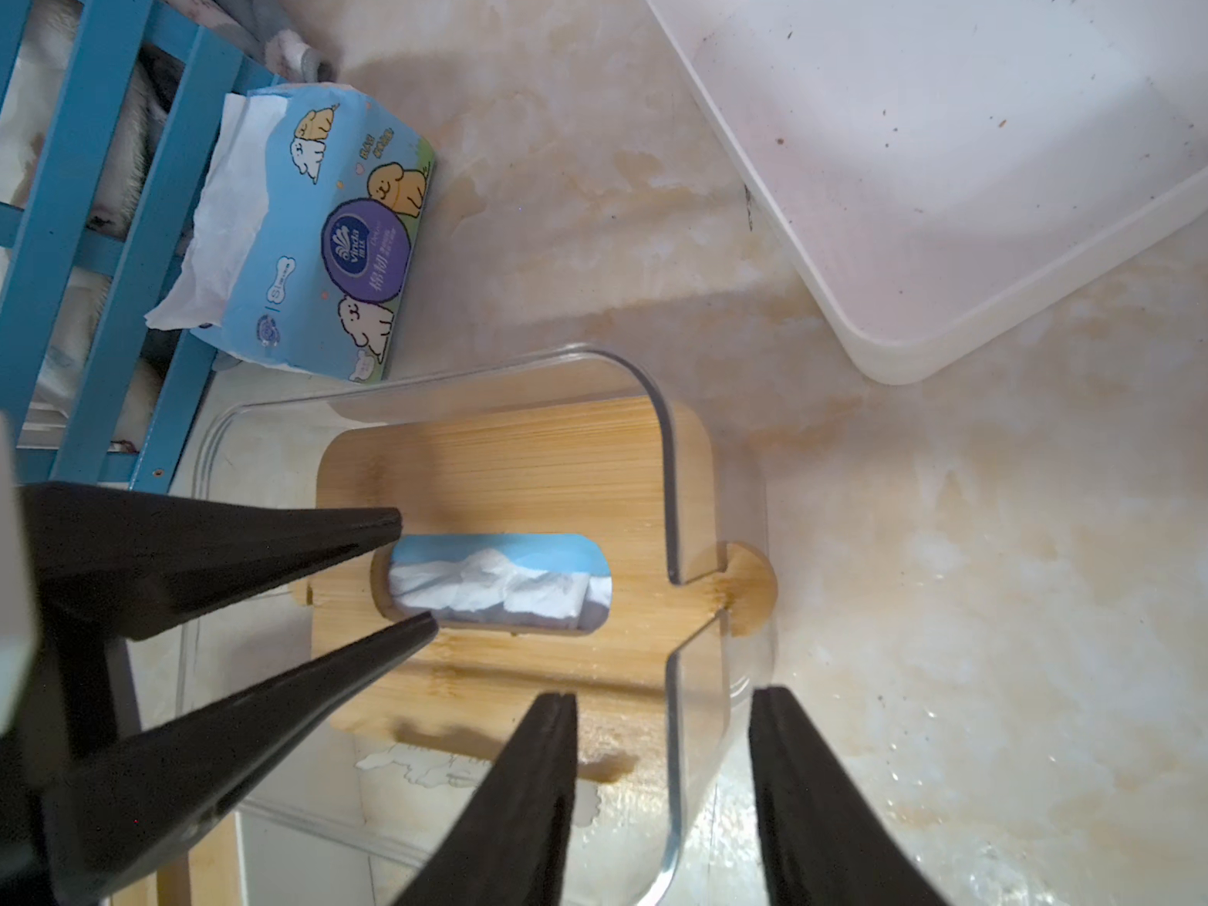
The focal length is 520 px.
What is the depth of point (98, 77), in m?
0.271
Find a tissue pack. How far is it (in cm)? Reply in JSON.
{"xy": [314, 303], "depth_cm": 26.0}
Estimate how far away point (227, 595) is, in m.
0.150
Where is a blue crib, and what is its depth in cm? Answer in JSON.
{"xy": [82, 123], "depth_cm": 27.5}
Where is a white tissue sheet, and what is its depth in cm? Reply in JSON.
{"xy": [231, 210], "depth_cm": 28.0}
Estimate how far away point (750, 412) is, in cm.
21.6
